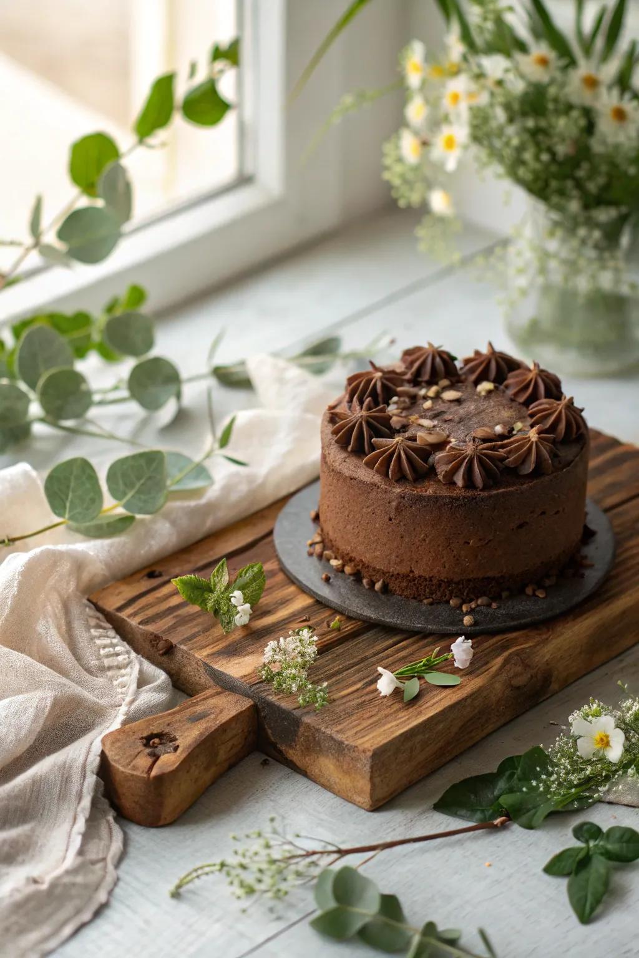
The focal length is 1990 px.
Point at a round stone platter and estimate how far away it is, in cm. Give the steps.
Position in the image: (417, 610)
Edges: (282, 567), (589, 593)
Apparent size = √((589 - 282)² + (593 - 567)²) = 308 px
Physical size ≈ 18.3 cm
Distance from the camera = focal length × physical size / apparent size = 1990 × 18.3 / 308 = 118.2 cm
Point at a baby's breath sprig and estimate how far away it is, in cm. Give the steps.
Position in the image: (294, 667)
Edges: (282, 636), (318, 710)
Apparent size = √((318 - 282)² + (710 - 636)²) = 82 px
Physical size ≈ 4.7 cm
Distance from the camera = focal length × physical size / apparent size = 1990 × 4.7 / 82 = 114.1 cm
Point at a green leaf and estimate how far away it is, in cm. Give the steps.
Position in the image: (480, 793)
Edges: (445, 813), (520, 759)
Apparent size = √((520 - 445)² + (813 - 759)²) = 92 px
Physical size ≈ 5.1 cm
Distance from the camera = focal length × physical size / apparent size = 1990 × 5.1 / 92 = 110.3 cm
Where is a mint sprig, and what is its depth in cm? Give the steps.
Position in the image: (223, 591)
Edges: (181, 595), (266, 584)
Apparent size = √((266 - 181)² + (595 - 584)²) = 86 px
Physical size ≈ 5.0 cm
Distance from the camera = focal length × physical size / apparent size = 1990 × 5.0 / 86 = 115.7 cm
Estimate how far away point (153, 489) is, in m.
1.24
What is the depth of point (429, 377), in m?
1.22
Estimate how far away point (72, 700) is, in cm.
112.2
